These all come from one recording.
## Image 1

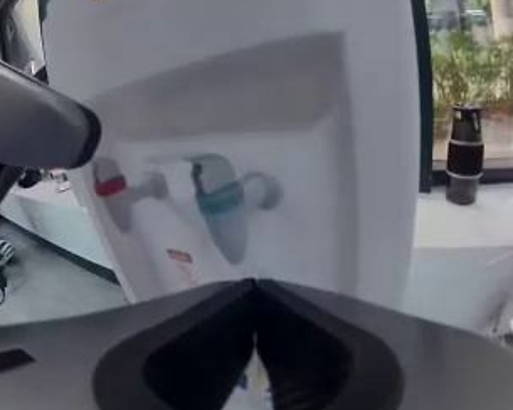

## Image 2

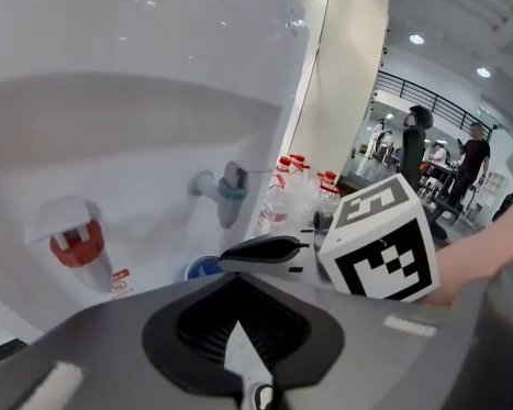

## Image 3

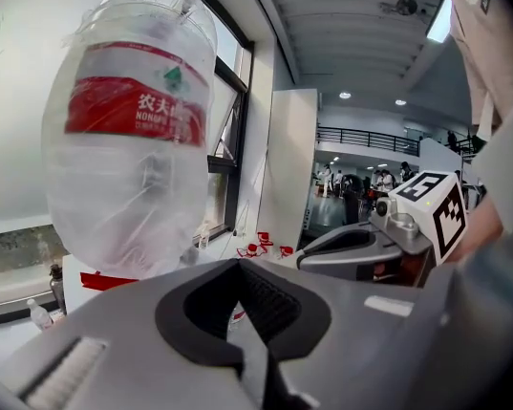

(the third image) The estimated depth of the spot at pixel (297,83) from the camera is 82.0 in.
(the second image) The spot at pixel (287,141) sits 47.7 in from the camera.
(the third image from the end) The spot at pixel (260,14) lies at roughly 3.3 in from the camera.
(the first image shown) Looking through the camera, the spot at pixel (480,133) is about 17.7 in away.
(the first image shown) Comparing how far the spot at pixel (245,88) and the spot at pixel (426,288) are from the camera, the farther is the spot at pixel (426,288).
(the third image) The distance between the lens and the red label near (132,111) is 3.5 in.
